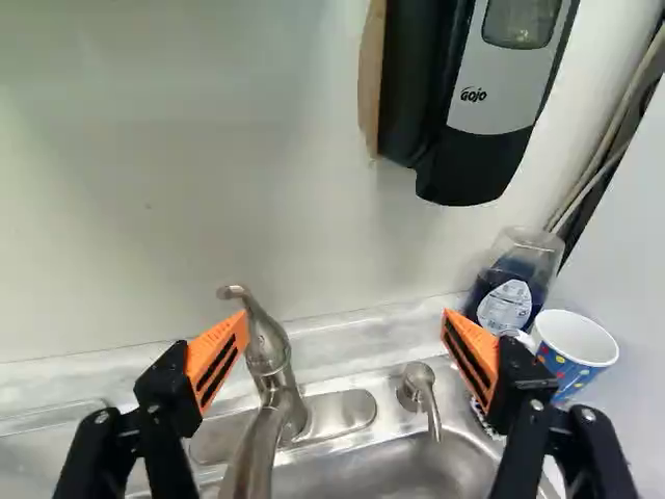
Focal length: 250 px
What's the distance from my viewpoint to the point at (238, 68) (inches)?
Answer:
8.2 inches
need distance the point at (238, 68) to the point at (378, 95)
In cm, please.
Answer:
13.0 centimetres
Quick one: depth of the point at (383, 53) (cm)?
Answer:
22.4 centimetres
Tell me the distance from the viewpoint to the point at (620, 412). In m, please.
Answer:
0.295 metres
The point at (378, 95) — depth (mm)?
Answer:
245 millimetres
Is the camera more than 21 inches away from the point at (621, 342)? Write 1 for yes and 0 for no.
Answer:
0
